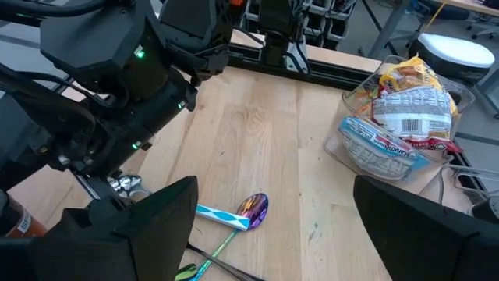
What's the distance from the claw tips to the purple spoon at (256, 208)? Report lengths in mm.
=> Looks like 230 mm.
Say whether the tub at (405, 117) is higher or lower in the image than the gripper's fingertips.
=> In the image, the tub at (405, 117) appears higher than the gripper's fingertips.
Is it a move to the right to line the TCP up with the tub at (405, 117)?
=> yes
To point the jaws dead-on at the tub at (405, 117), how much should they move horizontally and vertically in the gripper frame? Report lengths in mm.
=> The gripper should go 220 mm right and 42 mm down.
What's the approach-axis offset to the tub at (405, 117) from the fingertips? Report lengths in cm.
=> Something like 27.2 cm.
